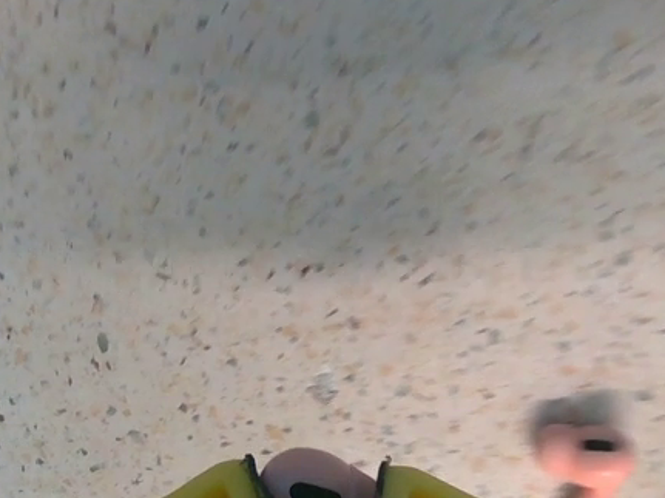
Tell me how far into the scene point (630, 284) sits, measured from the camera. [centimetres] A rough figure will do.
approx. 15 cm
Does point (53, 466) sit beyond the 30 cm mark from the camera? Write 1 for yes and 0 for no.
0
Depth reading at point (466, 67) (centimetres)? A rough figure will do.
approx. 15 cm
